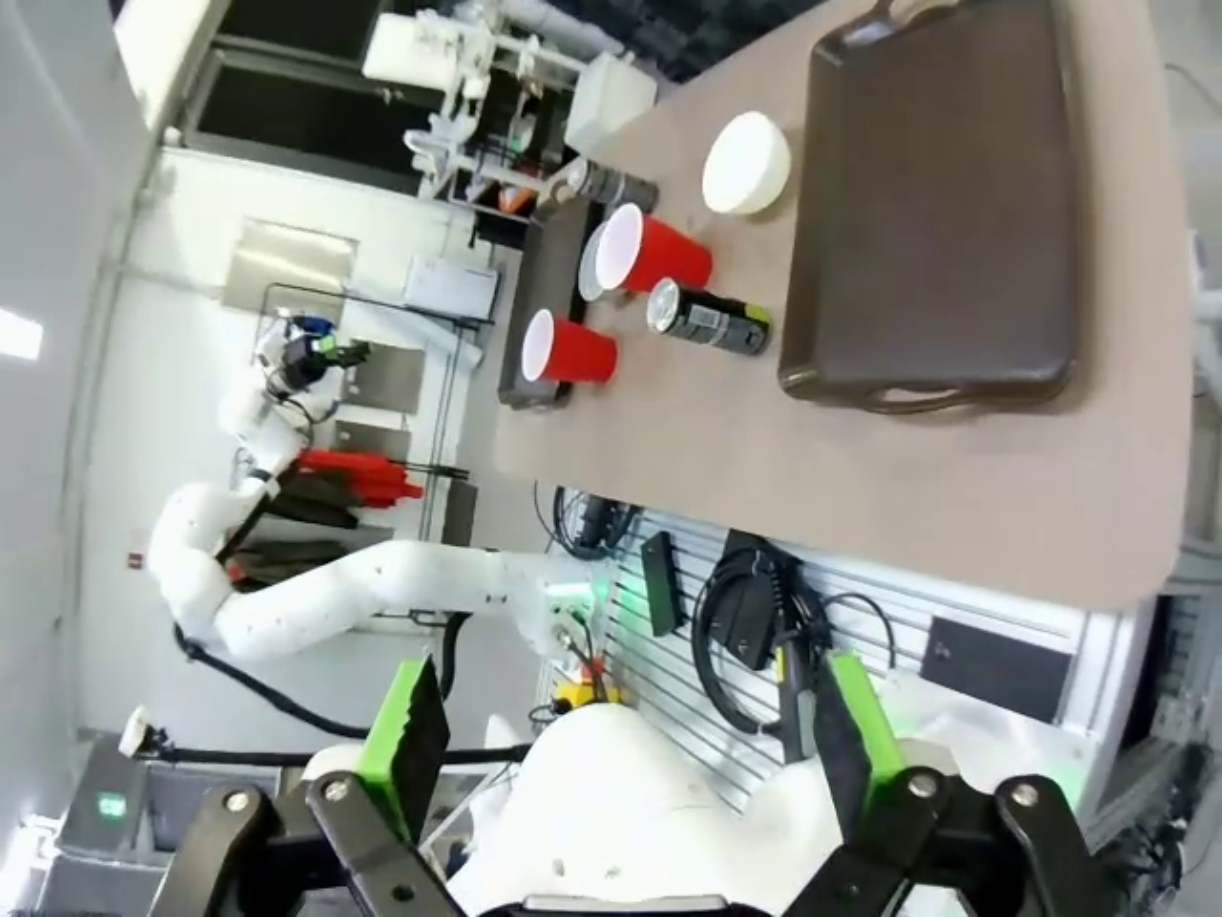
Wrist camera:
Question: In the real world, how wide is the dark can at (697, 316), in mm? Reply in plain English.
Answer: The width across the dark can at (697, 316) works out to 47 millimetres.

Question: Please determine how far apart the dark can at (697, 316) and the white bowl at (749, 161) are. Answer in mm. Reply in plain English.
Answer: The distance separating the dark can at (697, 316) and the white bowl at (749, 161) is roughly 183 millimetres.

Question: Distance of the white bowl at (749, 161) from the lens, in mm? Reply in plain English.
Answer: The camera's distance to the white bowl at (749, 161) comes out to 640 millimetres.

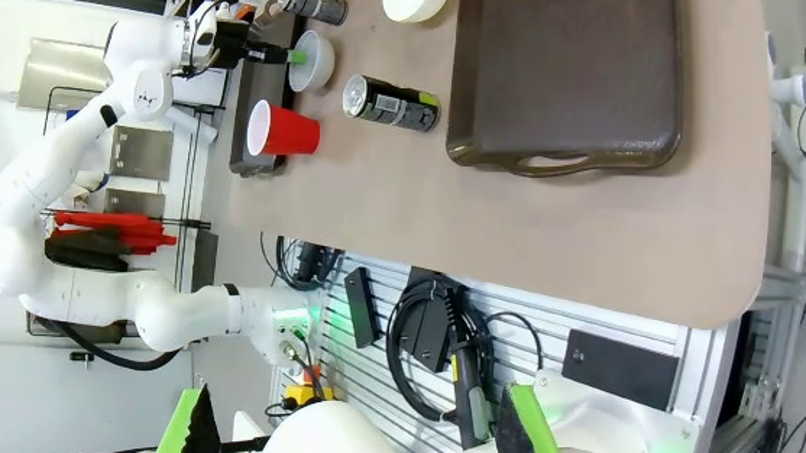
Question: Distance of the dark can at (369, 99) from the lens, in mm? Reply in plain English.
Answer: The camera's distance to the dark can at (369, 99) comes out to 587 millimetres.

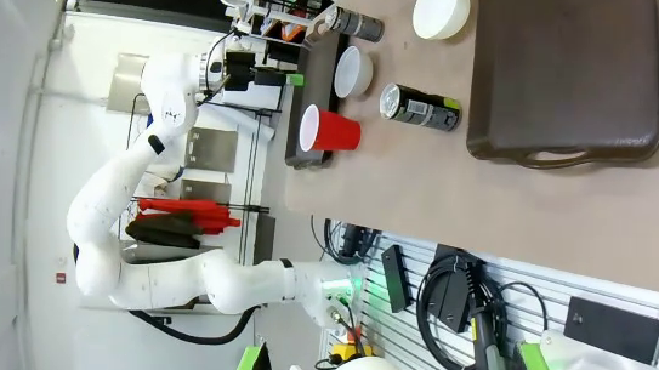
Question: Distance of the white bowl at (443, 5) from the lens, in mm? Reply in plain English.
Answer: The camera's distance to the white bowl at (443, 5) comes out to 614 millimetres.

